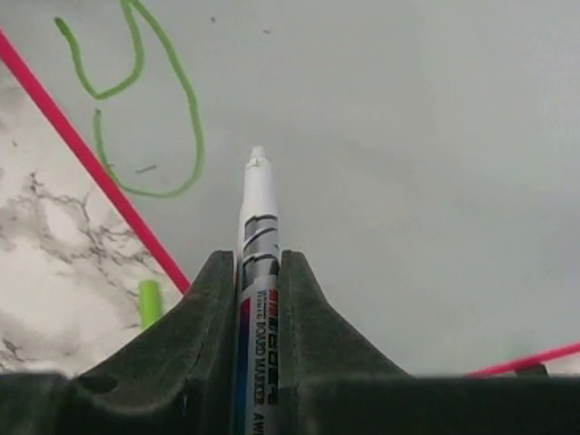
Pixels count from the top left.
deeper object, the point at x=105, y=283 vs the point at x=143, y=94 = point at x=105, y=283
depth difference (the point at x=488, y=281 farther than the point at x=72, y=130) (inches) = 2.5
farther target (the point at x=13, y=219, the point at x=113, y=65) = point at x=13, y=219
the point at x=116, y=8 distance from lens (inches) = 7.7
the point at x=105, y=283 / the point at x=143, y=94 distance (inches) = 9.2
